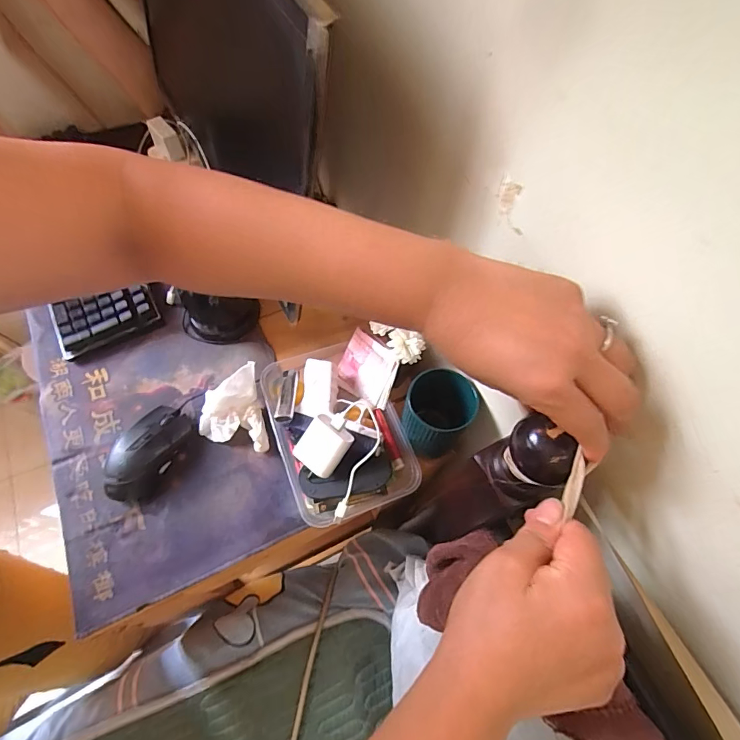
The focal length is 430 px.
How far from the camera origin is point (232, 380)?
499mm

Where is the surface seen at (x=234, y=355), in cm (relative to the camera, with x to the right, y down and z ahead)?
(-18.4, -2.0, 58.0)

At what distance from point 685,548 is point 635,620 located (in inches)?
4.26

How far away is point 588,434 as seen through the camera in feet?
0.807

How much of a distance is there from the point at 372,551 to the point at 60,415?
45.7 cm

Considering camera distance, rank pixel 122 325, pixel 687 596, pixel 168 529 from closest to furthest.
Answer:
pixel 687 596, pixel 168 529, pixel 122 325

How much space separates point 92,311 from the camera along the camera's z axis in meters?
0.560

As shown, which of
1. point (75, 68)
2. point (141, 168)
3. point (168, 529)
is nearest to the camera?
point (141, 168)

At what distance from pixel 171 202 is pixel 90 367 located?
417 millimetres

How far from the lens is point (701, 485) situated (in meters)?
0.251

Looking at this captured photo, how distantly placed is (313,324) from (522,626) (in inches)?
18.71

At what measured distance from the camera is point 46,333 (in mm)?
573

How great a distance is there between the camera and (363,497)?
0.468 metres

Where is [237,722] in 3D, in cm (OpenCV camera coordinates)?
(-17.0, 45.1, 54.5)

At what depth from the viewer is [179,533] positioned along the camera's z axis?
480 millimetres

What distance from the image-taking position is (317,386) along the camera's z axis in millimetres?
508

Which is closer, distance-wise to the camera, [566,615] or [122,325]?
[566,615]

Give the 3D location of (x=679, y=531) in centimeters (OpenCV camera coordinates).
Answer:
(20.3, 10.5, 27.9)

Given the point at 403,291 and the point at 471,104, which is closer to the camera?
the point at 403,291

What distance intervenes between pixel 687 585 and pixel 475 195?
1.046ft

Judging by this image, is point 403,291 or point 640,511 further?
point 640,511

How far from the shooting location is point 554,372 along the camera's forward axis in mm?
226
